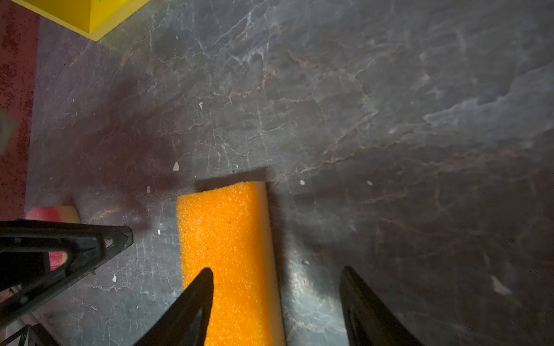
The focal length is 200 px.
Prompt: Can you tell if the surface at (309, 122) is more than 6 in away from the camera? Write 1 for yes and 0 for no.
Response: 0

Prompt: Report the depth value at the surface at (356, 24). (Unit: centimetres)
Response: 11.3 cm

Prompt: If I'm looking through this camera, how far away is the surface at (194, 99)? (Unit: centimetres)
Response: 17.5 cm

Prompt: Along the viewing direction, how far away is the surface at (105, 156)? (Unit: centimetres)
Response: 24.9 cm

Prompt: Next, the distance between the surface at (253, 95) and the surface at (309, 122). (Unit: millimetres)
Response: 49 mm

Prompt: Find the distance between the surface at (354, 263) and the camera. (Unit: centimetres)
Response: 10.9 cm

